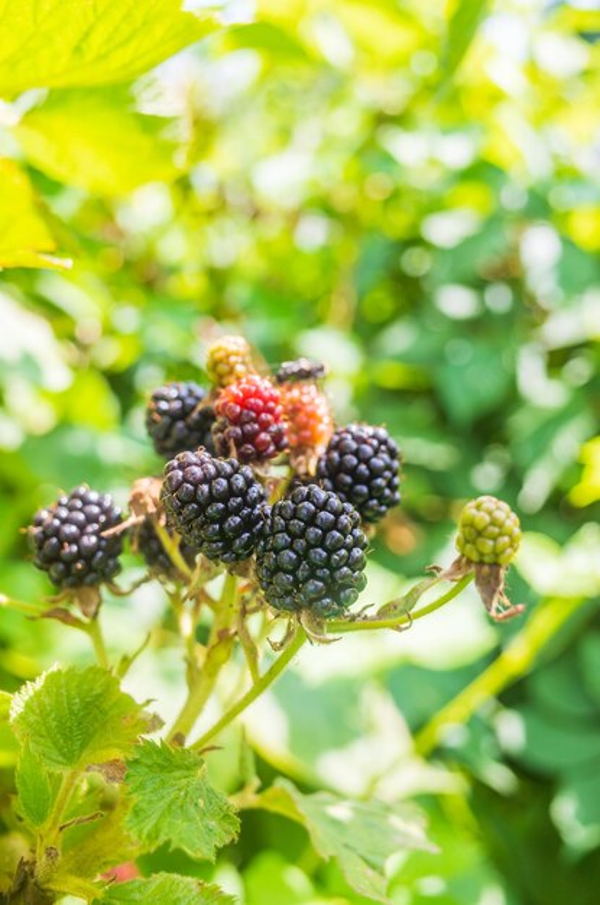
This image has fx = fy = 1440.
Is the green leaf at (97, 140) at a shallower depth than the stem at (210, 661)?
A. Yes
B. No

B

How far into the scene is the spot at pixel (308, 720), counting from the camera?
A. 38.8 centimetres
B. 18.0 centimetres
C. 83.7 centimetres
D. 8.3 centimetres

A

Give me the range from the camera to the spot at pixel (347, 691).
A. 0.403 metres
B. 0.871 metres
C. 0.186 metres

A

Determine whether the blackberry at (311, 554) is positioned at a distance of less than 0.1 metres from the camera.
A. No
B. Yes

A

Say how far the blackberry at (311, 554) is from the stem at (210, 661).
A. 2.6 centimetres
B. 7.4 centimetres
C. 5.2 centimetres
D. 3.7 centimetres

D

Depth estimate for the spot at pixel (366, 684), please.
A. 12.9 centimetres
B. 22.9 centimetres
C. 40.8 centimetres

C

